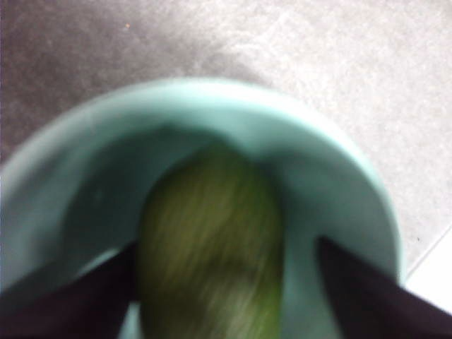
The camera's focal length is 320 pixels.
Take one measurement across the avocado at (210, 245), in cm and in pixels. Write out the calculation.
Physical span ≈ 4.5 cm
Edges: (138, 245), (282, 245)
Span in pixels = 282 − 138 = 144 px
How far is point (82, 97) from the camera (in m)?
0.128
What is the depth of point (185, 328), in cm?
8.5
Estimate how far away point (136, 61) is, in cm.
13.1
